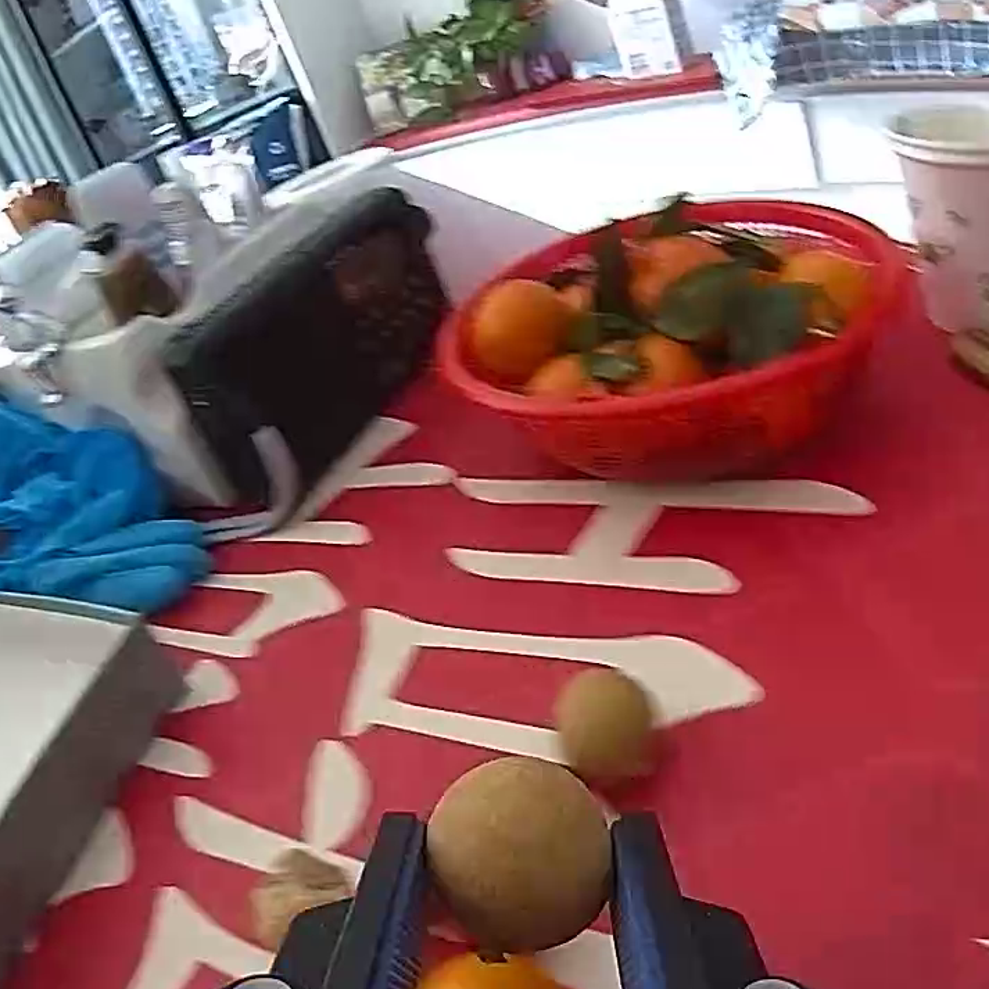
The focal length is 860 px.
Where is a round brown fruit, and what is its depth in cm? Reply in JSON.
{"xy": [513, 837], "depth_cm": 10.7}
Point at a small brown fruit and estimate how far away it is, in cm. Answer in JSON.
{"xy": [606, 719], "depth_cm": 19.7}
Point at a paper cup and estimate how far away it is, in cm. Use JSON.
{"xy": [977, 161], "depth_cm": 23.6}
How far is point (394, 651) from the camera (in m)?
0.268
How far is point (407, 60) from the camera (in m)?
1.672
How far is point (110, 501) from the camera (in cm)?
33.2
